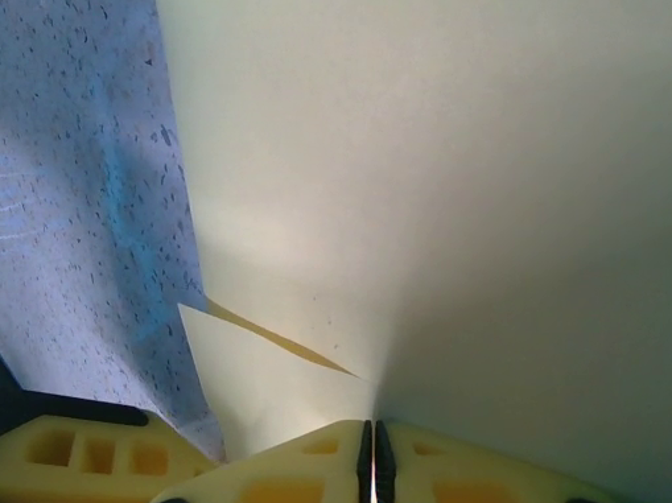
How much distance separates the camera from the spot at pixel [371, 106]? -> 7.3 centimeters
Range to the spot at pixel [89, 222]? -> 17.9 centimeters
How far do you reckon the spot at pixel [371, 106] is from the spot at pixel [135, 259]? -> 10.9 centimeters
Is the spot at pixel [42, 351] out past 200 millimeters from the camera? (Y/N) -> Y
